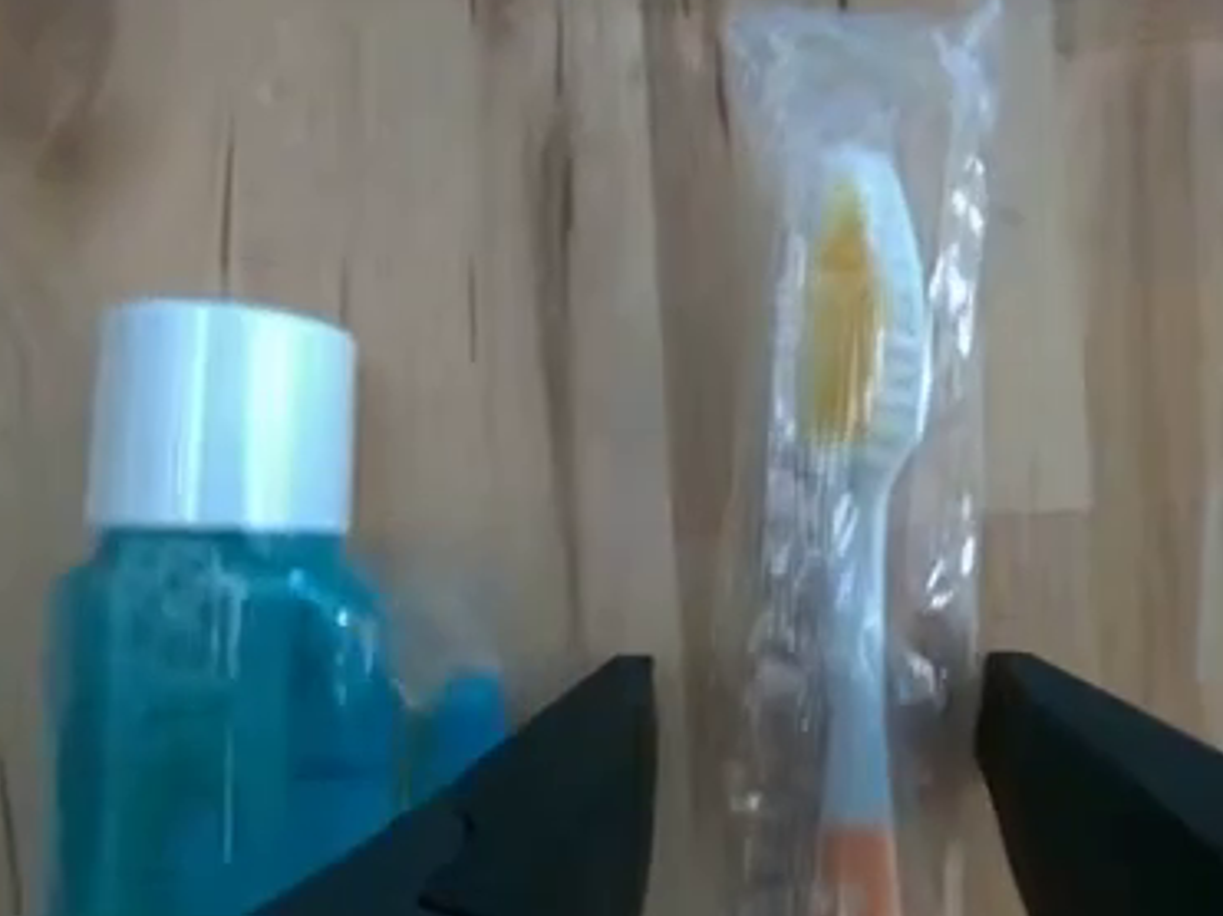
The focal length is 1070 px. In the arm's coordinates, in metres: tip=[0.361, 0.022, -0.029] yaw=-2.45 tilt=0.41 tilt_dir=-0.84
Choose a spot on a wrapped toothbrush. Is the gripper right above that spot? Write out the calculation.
Wrapped toothbrush: pixel (842, 542)
Where the gripper would land: (838, 687)
Gap right in the picture ≈ -0.002 m
Gap up in the picture ≈ 0.015 m
Picture right, in the arm's axes = (cos(yaw), sin(yaw)) = (cos(-2.45), sin(-2.45)) = (-0.770, -0.638)
Picture up, in the arm's axes = (-sin(yaw), cos(yaw)) = (0.638, -0.770)
Move = gap right × picture right + gap up × picture up = -0.002 × (-0.770, -0.638) + 0.015 × (0.638, -0.770) = (0.011, -0.010) m
Goal = tip + move = (0.361, 0.022) + (0.011, -0.010) = (0.372, 0.012) m
Distance to move = √(0.011² + (-0.010)²) = 0.015 m
Lined up (within 0.02 m)? 0.015 < 0.02, so yes
